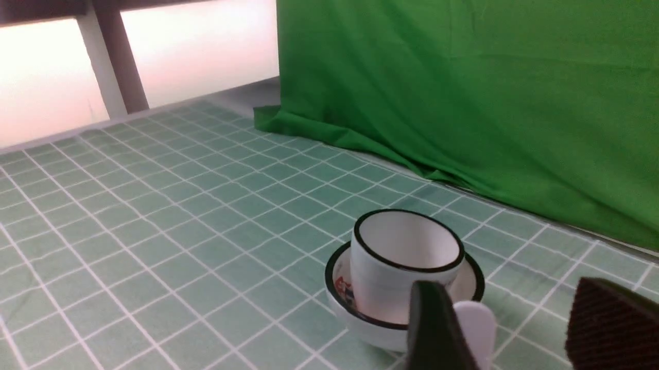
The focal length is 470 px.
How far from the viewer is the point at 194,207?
1.780ft

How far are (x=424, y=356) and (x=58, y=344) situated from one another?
14.99 inches

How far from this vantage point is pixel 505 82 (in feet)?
1.60

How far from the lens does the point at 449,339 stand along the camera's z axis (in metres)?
0.09

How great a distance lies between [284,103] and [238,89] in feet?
0.81

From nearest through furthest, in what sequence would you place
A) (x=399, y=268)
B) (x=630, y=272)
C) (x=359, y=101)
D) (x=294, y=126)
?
(x=399, y=268)
(x=630, y=272)
(x=359, y=101)
(x=294, y=126)

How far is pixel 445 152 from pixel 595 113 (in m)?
0.18

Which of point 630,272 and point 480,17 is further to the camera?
point 480,17

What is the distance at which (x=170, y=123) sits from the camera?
79.4 cm

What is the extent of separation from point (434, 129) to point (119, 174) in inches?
16.37

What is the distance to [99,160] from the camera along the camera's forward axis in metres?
0.67

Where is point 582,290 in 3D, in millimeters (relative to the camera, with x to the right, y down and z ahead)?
(55, 22, 106)

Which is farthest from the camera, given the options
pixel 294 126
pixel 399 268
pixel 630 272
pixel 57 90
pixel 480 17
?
pixel 57 90

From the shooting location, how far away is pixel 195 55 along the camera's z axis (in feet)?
3.44

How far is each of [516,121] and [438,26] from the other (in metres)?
0.14

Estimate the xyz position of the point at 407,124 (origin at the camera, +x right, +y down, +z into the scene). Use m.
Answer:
(0.089, -0.090, 0.604)

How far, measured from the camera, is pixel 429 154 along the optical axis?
591 millimetres

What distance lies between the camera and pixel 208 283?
42.5cm

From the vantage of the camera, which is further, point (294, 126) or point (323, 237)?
point (294, 126)

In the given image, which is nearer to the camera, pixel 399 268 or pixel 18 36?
pixel 399 268

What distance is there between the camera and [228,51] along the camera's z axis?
1095 mm

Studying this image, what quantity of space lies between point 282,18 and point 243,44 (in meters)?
0.45

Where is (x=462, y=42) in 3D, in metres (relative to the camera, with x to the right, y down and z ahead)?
(0.134, -0.163, 0.507)
